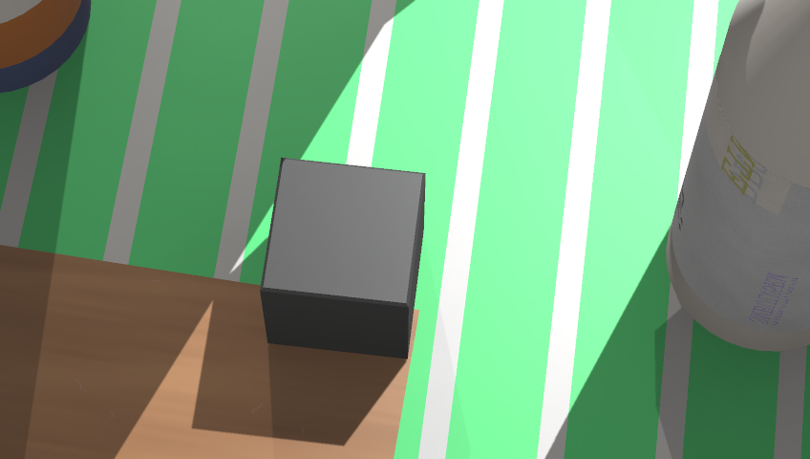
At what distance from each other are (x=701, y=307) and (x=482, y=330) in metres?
0.064

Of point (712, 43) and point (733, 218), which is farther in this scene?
point (712, 43)

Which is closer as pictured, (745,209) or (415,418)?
(745,209)

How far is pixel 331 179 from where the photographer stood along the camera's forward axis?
23.28 inches

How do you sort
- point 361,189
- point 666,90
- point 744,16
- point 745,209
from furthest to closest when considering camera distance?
point 666,90
point 361,189
point 745,209
point 744,16

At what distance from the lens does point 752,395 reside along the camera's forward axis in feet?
2.000

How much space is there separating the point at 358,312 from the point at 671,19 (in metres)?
0.152

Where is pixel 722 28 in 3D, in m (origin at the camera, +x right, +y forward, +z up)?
(0.100, 0.660, 0.063)

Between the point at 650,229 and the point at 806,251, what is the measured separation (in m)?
0.088

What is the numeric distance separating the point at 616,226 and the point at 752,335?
0.054m

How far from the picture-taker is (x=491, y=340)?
61.6 cm

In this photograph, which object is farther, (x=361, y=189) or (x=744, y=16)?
(x=361, y=189)

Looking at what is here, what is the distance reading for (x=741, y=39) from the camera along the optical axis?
0.508m

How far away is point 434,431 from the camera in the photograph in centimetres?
60.4

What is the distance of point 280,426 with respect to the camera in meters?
0.604

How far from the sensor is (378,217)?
1.925 ft

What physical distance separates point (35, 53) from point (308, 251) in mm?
117

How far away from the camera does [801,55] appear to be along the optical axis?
0.490 meters

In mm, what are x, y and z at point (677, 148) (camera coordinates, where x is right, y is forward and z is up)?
(83, 642, 25)

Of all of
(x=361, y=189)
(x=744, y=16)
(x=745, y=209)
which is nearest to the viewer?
(x=744, y=16)

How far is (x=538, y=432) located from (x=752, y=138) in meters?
0.129

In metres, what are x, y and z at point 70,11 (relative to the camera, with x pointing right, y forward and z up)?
(-0.102, 0.638, 0.066)

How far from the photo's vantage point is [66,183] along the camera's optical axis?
25.06 inches
